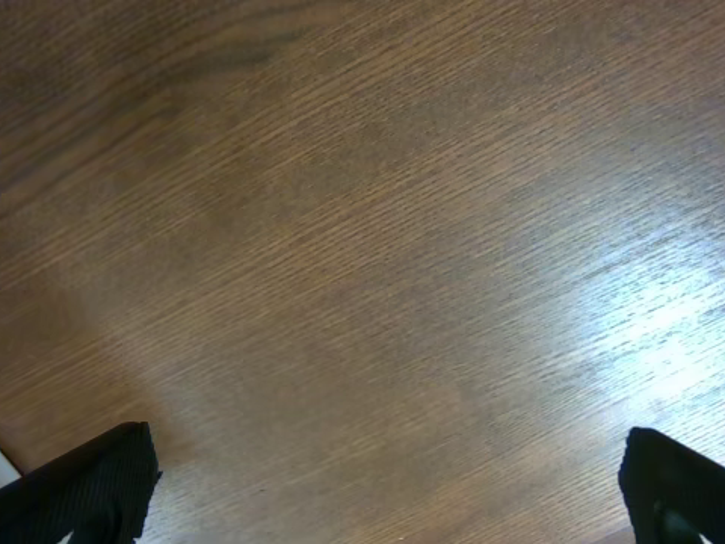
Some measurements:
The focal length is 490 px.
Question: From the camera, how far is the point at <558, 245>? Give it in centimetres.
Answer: 22.0 centimetres

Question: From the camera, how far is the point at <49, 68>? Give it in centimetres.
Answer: 20.7 centimetres

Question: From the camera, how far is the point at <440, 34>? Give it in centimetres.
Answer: 19.9 centimetres

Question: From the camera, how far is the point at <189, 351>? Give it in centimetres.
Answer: 23.8 centimetres

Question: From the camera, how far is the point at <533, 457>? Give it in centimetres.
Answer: 24.9 centimetres

